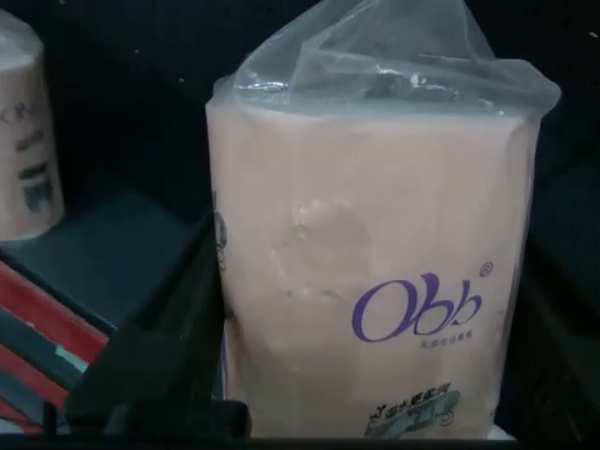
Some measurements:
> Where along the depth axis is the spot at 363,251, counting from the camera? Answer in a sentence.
The spot at 363,251 lies at roughly 7.5 cm from the camera.
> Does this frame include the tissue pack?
yep
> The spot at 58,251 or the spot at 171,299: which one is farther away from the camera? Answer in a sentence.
Comparing the spot at 58,251 with the spot at 171,299, the object at greater depth is the spot at 58,251.
